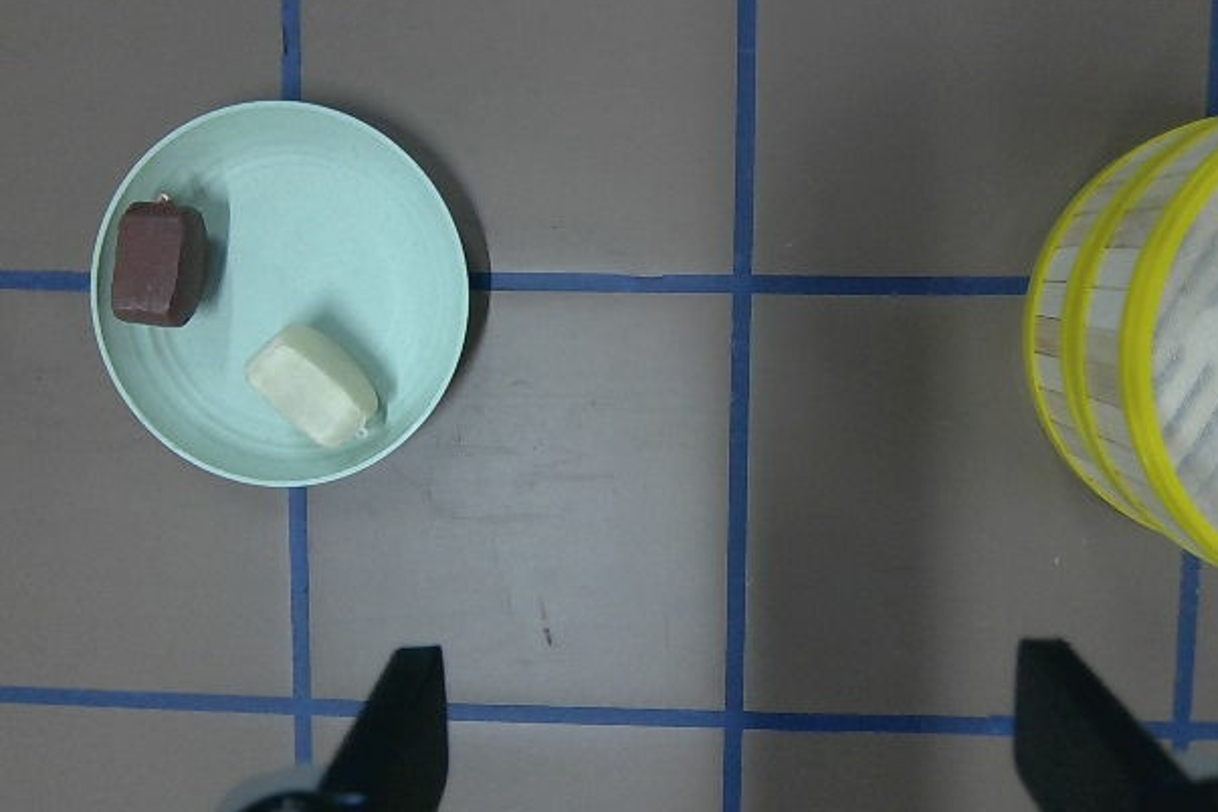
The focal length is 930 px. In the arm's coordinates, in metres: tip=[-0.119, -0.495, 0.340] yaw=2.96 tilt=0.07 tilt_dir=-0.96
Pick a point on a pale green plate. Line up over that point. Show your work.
Pale green plate: pixel (334, 237)
Spot straight below the gripper: (708, 402)
Offset right in the image ≈ -0.200 m
Offset up in the image ≈ 0.090 m
Image right, in the arm's axes = (cos(yaw), sin(yaw)) = (cos(2.96), sin(2.96)) = (-0.984, 0.181)
Image up, in the arm's axes = (-sin(yaw), cos(yaw)) = (-0.181, -0.984)
Move = offset right × image right + offset up × image up = -0.200 × (-0.984, 0.181) + 0.090 × (-0.181, -0.984) = (0.181, -0.125) m
Goal = tip + move = (-0.119, -0.495) + (0.181, -0.125) = (0.062, -0.620) m
Length of the move = √(0.181² + (-0.125)²) = 0.220 m
Lined up to begin with (within 0.02 m)? 0.220 ≥ 0.02, so no
